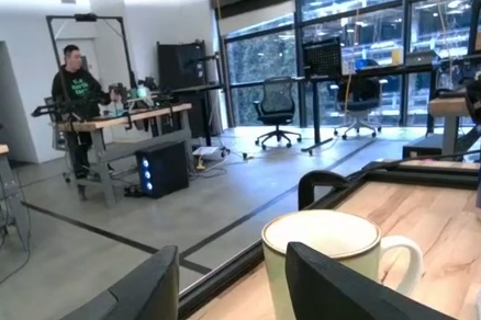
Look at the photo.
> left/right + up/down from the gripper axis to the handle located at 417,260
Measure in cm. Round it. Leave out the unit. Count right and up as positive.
(19, -11)
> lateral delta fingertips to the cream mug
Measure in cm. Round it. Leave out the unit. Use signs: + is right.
10
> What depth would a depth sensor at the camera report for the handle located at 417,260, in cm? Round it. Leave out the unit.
33
